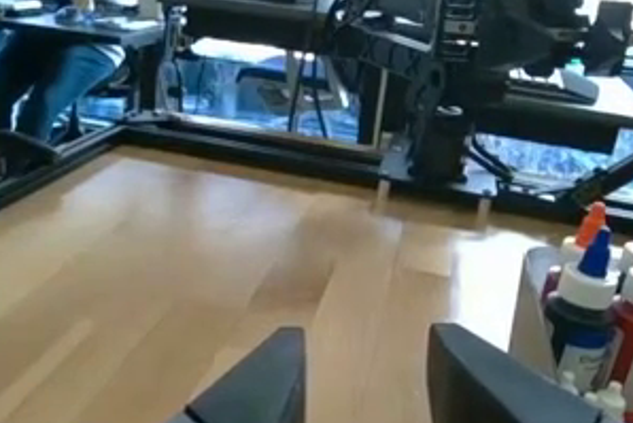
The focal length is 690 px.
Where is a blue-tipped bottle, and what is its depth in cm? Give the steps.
Pixel: (576, 309)
Endpoints: (544, 307), (610, 311)
Span in pixels = √((610 − 544)² + (311 − 307)²) = 66 px
True span ≈ 3.5 cm
Depth = focal length × true span / span in pixels = 690 × 3.5 / 66 = 36.6 cm
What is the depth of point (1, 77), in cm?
213.9
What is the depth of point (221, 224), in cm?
60.7
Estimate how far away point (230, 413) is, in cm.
7.3
